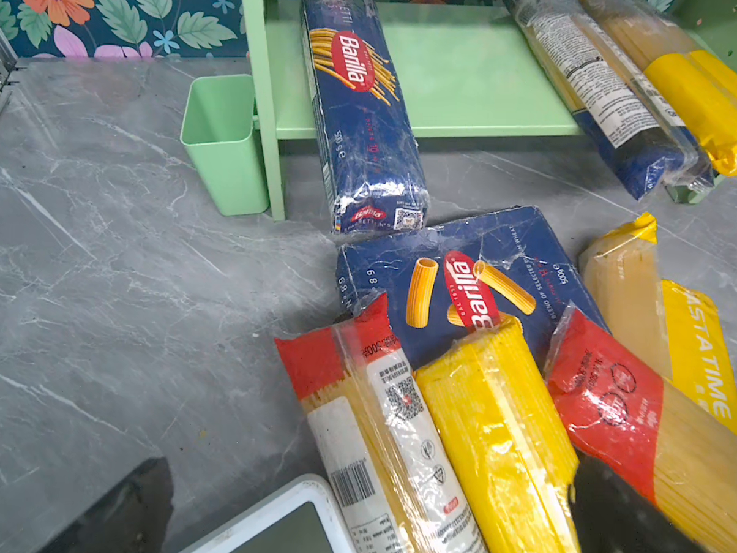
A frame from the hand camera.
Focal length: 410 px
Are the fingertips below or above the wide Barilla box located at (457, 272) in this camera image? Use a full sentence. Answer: The fingertips appear below the wide Barilla box located at (457, 272) in the camera image.
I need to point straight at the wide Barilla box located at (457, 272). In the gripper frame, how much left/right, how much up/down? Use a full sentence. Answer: The in-plane displacement from the gripper axis to the wide Barilla box located at (457, 272) amounts to 0.075 m right and 0.089 m down.
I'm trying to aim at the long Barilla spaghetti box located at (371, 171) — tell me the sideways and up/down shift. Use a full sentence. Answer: Before approaching the long Barilla spaghetti box located at (371, 171), the arm must first move 0.001 m right and 0.010 m up.
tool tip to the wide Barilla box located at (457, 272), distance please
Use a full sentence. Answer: The wide Barilla box located at (457, 272) sits 0.270 m from the gripper's fingertips.
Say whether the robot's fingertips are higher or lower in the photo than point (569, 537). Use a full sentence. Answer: In the photo, the robot's fingertips appear higher than point (569, 537).
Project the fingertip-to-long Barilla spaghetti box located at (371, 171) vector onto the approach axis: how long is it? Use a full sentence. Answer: Counting only the direction the gripper points, the long Barilla spaghetti box located at (371, 171) is ahead of the jaw tips by 0.196 m.
